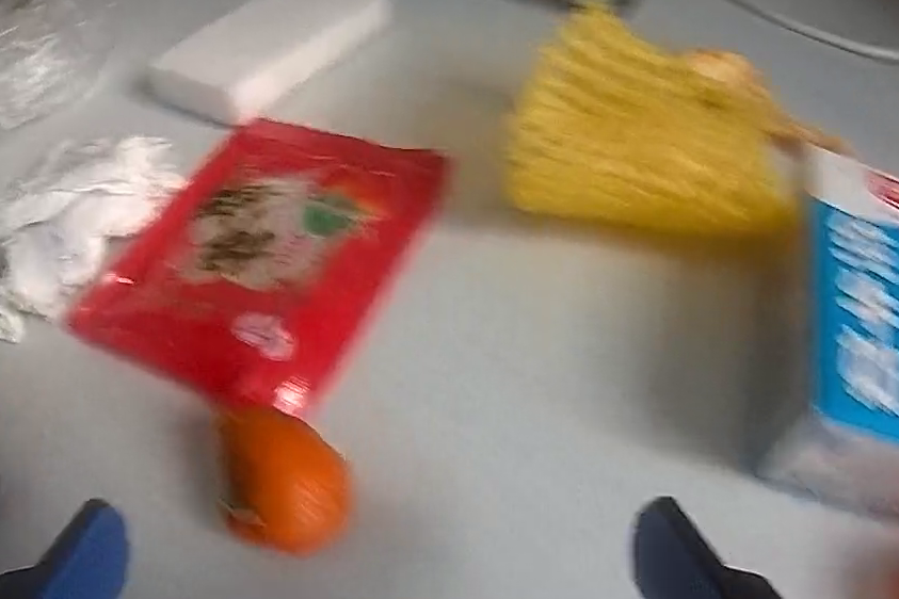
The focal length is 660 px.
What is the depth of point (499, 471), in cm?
16.9
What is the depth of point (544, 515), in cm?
16.1
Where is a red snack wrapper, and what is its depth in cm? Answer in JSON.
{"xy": [246, 295], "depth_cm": 19.6}
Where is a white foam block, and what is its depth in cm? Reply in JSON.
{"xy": [300, 26], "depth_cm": 27.0}
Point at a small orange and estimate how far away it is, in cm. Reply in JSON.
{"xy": [287, 483], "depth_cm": 14.5}
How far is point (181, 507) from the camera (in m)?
0.169
